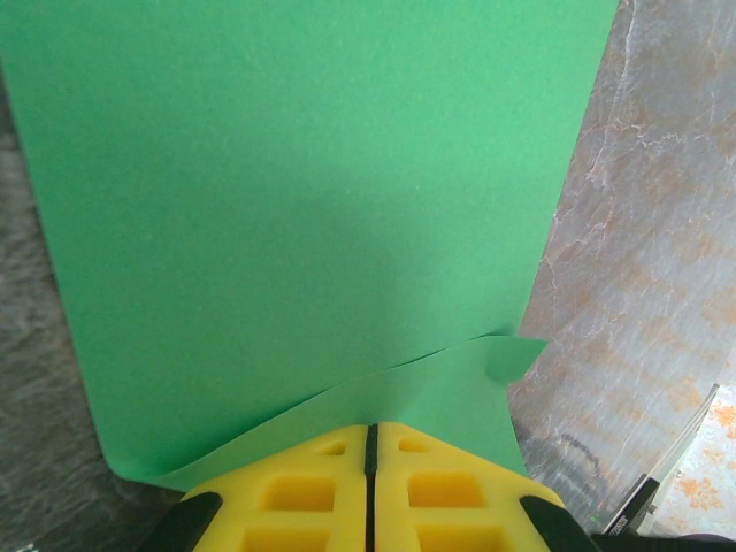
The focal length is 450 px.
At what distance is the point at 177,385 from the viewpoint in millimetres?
60

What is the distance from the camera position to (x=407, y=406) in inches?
3.88

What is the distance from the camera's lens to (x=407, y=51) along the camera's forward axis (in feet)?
0.21

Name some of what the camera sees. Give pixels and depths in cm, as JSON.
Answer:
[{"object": "sheet", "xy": [311, 196], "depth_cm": 6.3}]

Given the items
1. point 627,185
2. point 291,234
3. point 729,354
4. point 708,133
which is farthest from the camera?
point 729,354

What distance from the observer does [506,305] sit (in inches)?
4.36

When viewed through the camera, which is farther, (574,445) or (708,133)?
(574,445)

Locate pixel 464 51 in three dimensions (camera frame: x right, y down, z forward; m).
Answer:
(0.016, -0.035, 0.070)

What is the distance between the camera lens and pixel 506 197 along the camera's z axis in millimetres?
94

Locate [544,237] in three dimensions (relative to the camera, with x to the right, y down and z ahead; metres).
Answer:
(0.045, -0.010, 0.111)

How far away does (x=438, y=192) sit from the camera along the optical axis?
0.08 m

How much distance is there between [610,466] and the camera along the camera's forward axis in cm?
29.4

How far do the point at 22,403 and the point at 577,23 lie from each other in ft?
0.35

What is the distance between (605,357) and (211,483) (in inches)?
6.85

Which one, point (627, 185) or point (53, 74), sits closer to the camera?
point (53, 74)

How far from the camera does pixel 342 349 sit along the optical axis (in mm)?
78

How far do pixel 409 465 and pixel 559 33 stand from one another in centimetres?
8.2

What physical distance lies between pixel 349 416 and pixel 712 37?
0.15 m
